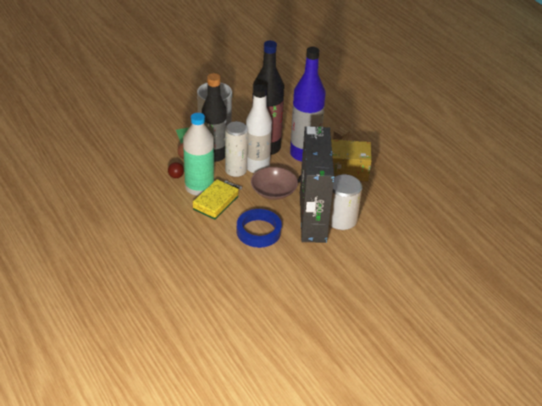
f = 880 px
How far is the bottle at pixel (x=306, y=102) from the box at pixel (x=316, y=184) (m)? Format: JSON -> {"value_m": 0.29}
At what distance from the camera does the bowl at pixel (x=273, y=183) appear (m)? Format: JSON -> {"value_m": 2.12}
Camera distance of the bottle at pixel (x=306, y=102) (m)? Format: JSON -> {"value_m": 2.07}
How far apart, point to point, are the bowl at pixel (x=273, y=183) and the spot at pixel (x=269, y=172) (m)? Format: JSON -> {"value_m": 0.03}
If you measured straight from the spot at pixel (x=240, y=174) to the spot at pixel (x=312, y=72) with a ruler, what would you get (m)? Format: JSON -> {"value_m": 0.30}
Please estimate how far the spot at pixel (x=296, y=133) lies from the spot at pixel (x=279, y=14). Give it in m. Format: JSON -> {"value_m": 0.71}
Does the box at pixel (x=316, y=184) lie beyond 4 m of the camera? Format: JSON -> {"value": false}
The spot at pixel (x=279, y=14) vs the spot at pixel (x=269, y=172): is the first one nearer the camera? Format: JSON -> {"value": false}
